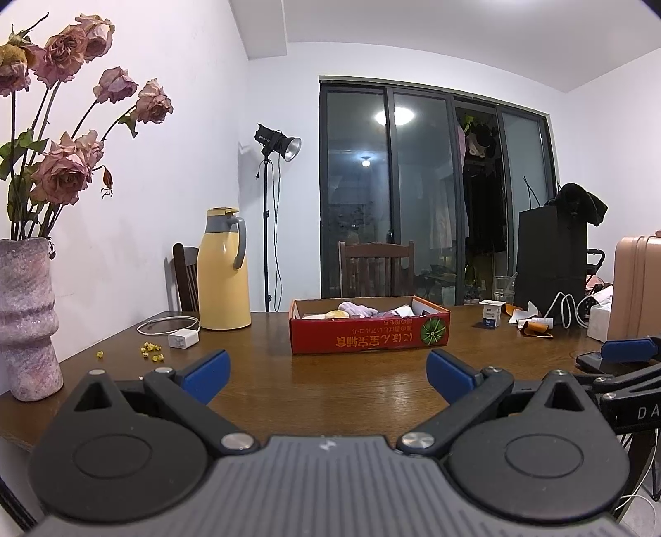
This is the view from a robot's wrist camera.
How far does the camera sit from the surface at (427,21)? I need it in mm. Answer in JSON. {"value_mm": 1724}
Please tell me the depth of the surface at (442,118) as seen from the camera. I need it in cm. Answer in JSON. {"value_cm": 237.2}
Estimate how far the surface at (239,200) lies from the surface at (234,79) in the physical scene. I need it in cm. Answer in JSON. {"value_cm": 91.9}
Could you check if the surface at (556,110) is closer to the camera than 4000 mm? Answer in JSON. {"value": true}
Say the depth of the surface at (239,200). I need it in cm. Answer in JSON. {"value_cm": 220.8}
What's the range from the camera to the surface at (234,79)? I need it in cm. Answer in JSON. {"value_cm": 177.9}
